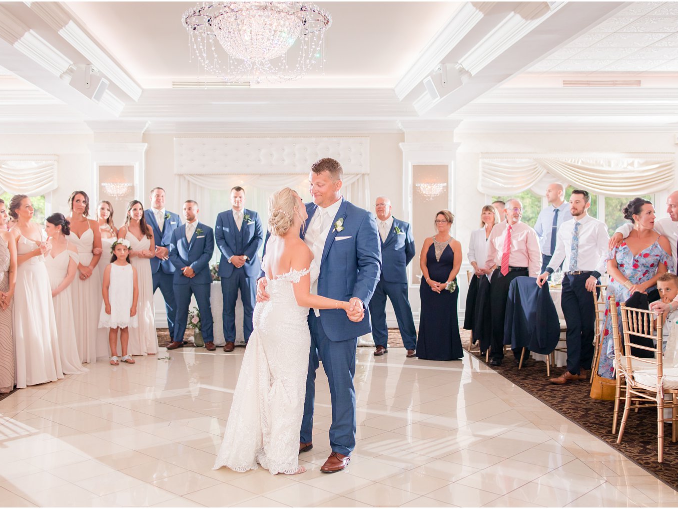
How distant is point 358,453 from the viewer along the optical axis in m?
3.80

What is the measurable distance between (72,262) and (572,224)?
5116mm

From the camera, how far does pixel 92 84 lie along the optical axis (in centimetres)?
703

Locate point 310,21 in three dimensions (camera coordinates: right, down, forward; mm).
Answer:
(-266, -2173, 5585)

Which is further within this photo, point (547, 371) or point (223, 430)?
point (547, 371)

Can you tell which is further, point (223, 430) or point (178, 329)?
point (178, 329)

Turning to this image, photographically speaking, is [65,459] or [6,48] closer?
[65,459]

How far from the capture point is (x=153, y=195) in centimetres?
795

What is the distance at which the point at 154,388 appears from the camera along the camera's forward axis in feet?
18.0

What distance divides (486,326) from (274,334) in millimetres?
3927

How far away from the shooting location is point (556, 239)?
307 inches

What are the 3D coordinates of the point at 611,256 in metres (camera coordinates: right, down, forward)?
(2.34, 0.01, 5.15)

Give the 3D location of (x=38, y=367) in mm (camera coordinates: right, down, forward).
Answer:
(-2774, 1045, 5511)

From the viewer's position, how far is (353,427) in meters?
3.53

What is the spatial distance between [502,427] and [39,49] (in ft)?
18.4

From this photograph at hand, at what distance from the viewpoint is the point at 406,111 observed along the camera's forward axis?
9.22m

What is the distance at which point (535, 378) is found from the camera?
5.96 metres

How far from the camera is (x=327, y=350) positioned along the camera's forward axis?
138 inches

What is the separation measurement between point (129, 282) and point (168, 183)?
135 inches

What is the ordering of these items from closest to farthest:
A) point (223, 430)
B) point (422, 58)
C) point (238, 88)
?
point (223, 430)
point (422, 58)
point (238, 88)

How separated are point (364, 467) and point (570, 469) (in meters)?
1.21

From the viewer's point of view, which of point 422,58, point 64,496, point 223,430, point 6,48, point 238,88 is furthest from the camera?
point 238,88

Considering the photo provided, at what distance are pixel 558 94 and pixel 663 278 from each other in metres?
5.50
